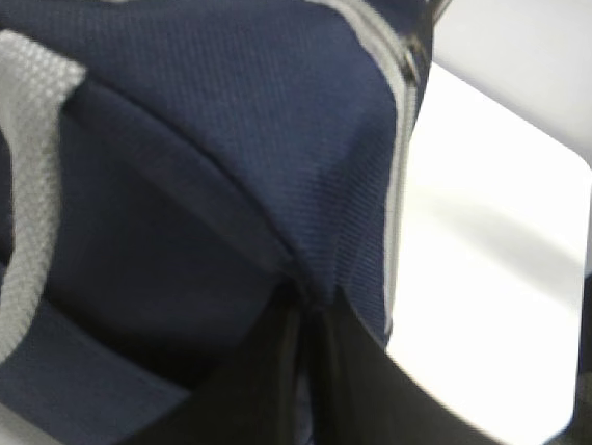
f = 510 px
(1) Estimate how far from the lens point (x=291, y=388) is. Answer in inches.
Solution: 3.0 inches
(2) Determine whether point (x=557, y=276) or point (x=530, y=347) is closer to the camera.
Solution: Point (x=530, y=347)
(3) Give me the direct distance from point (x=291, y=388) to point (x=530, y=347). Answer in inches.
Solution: 13.4 inches
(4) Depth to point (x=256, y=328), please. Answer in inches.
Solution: 3.7 inches
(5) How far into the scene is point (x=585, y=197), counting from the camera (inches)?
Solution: 20.9 inches
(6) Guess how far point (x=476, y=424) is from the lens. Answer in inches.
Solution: 12.3 inches
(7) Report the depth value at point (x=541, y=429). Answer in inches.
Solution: 12.8 inches
